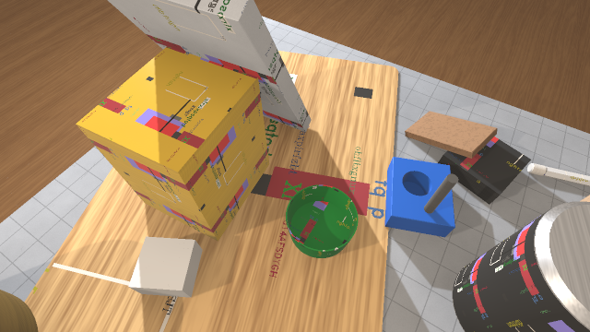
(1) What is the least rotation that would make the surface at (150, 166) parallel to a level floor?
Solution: 90°
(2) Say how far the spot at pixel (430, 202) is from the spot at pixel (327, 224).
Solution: 8.5 cm
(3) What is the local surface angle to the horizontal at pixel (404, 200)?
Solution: 0°
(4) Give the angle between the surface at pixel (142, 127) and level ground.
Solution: 0°
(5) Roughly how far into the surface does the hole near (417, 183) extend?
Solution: 1.9 cm
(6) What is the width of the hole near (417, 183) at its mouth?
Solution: 2.5 cm
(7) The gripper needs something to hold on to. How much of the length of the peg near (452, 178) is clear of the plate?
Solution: 4.8 cm
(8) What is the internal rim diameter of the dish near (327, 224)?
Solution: 5.6 cm
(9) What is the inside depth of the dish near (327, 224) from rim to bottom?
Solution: 2.3 cm
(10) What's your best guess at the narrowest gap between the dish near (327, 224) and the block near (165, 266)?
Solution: 7.2 cm
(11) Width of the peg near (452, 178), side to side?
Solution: 0.8 cm
